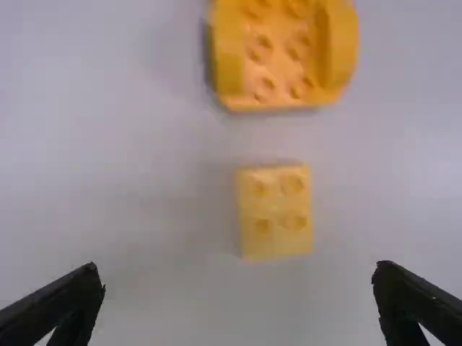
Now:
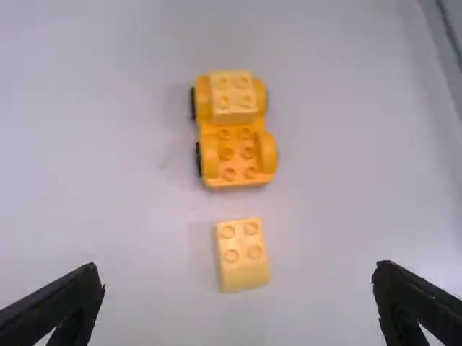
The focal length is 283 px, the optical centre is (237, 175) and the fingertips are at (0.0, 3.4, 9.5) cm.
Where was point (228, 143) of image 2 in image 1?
[264, 26]
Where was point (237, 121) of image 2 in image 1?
out of view
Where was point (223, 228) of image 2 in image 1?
[249, 180]
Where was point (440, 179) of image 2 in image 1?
out of view
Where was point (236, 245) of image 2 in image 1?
[268, 207]
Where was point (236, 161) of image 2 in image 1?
[277, 65]
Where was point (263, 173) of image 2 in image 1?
[325, 88]
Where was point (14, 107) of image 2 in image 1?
out of view
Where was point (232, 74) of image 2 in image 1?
out of view
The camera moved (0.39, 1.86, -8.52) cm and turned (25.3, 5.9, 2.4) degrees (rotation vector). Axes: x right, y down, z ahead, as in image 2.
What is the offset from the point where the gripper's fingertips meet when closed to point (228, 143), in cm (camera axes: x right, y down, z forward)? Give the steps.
Match in image 1: (264, 26)
Lens distortion: small
Without the rotation = (264, 26) rotated by (-25.3, -5.9, -2.4) degrees = (230, 163)
Shift in y = 163 − 143 = 20 px
Pixels from centre = 163 − 175 = -12 px
Depth = (focal length × move down − pixels from centre × move ahead) ÷ shift = (283 × 1.86 − (-12) × (-8.52)) ÷ 20 = (526.38 − 102.24) ÷ 20 = 424.14 ÷ 20 = 21.2 cm
Right of the camera = (x − centre x) × depth ÷ focal length = (228 − 237) × 21.2 ÷ 283 = -0.7 cm
Down from the camera = (y − centre y) × depth ÷ focal length = (143 − 175) × 21.2 ÷ 283 = -2.4 cm
From the fingertips = (right, down, depth) − fingertips = (-0.7, -2.4, 21.2) − (0.0, 3.4, 9.5) = (-0.7, -5.8, 11.7) cm
Between the fingers? no
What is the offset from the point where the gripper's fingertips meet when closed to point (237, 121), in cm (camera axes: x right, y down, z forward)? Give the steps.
Match in image 1: out of view, so can't triangulate
Estimated depth ≈ 21.3 cm
Right of the camera = (x − centre x) × depth ÷ focal length = (237 − 237) × 21.3 ÷ 283 = 0.0 cm
Down from the camera = (y − centre y) × depth ÷ focal length = (121 − 175) × 21.3 ÷ 283 = -4.1 cm
From the fingertips = (right, down, depth) − fingertips = (0.0, -4.1, 21.3) − (0.0, 3.4, 9.5) = (0.0, -7.5, 11.8) cm
Between the fingers? no
